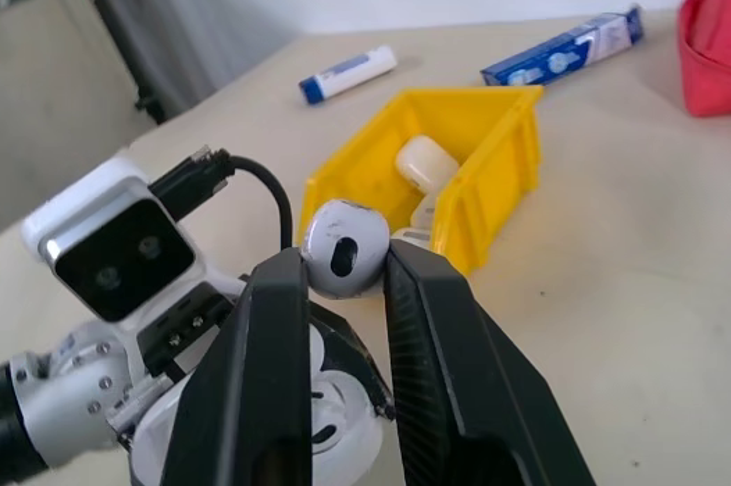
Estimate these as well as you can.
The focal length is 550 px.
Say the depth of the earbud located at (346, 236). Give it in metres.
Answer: 0.099 metres
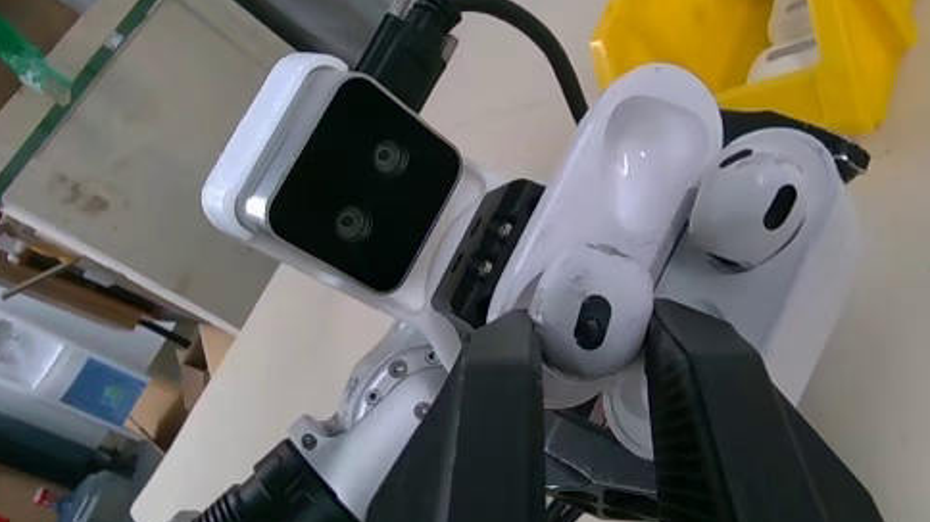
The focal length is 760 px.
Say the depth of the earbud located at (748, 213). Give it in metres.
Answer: 0.117 metres
